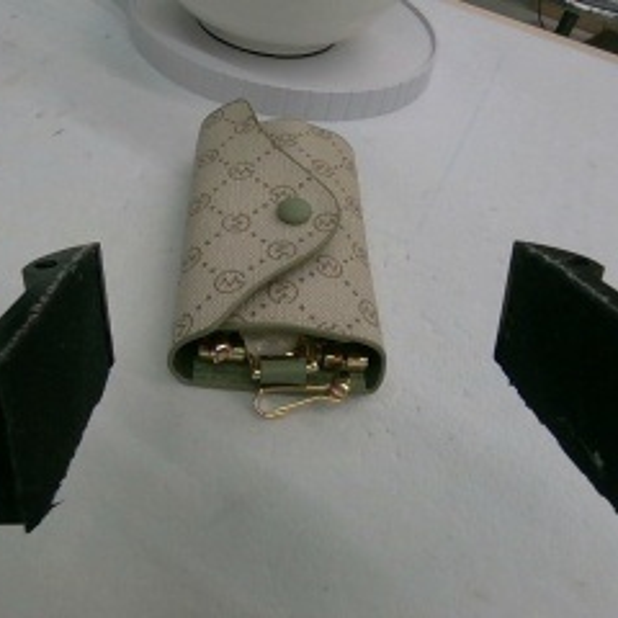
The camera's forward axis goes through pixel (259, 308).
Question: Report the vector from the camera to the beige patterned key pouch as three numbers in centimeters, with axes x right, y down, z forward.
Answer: [0.5, 0.5, 14.8]

